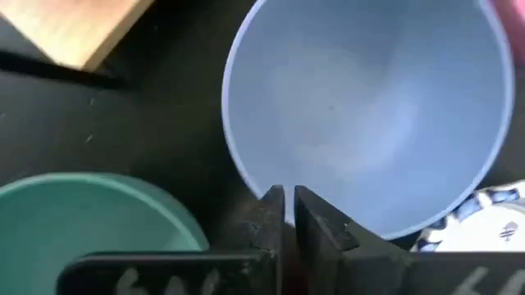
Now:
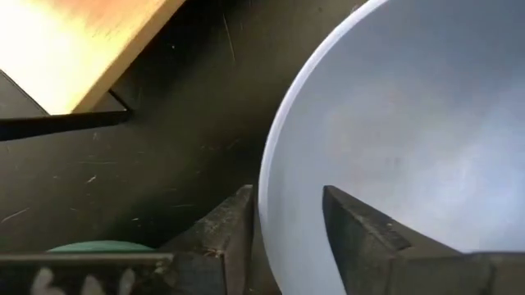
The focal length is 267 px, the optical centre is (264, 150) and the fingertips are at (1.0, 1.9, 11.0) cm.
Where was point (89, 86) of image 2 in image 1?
[95, 46]
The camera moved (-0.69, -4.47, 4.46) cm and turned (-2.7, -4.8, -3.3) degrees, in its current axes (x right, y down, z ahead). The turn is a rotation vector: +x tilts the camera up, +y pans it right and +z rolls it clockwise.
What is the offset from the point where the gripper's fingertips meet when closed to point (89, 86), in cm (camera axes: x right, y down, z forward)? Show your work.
In image 1: (95, 46)
Lens distortion: small
With the camera's turn undone = (95, 46) rotated by (2.7, 4.8, 3.3) degrees = (128, 28)
Disparity in y = 28 - 86 = -58 px
Pixels from centre = 28 - 150 = -122 px
Depth = (focal length × move down - pixels from centre × move ahead) / disparity = (267 × (-4.47) - (-122) × 4.46) / (-58) = (-1193.49 - (-544.12)) / (-58) = -649.37 / (-58) = 11.2 cm
Right of the camera = (x - centre x) × depth / focal length = (89 - 264) × 11.2 / 267 = -7.3 cm
Down from the camera = (y - centre y) × depth / focal length = (86 - 150) × 11.2 / 267 = -2.7 cm
From the fingertips = (right, down, depth) - fingertips = (-7.3, -2.7, 11.2) - (1.0, 1.9, 11.0) = (-8.3, -4.6, 0.2) cm
Is that point where the fingertips would close? no
